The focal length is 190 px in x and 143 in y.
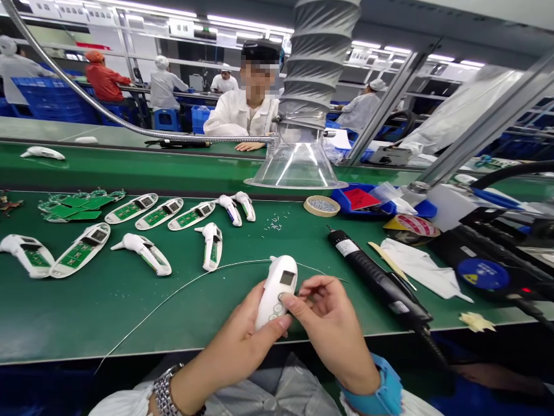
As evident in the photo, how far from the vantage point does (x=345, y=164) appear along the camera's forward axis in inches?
34.55

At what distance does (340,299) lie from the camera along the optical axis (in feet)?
0.748

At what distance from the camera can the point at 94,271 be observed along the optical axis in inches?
9.79

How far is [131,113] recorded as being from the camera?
117.87 inches

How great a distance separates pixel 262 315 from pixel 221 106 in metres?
1.135

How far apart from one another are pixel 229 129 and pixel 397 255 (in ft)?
3.041

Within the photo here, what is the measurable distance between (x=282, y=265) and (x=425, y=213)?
46.8 centimetres

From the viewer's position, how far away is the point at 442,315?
359 mm

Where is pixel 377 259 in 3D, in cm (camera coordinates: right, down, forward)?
(18.7, 13.1, 40.3)

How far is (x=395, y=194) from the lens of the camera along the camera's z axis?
1.725ft

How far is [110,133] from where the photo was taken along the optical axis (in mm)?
660

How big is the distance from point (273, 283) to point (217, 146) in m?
0.798

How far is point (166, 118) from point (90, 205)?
3521mm

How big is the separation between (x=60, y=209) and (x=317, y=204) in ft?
1.811

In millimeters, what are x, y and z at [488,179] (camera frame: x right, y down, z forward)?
(493, -90, 536)

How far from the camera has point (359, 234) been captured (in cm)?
45.1

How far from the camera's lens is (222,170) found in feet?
3.127

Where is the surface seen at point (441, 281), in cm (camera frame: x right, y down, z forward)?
(27.7, 16.7, 37.9)
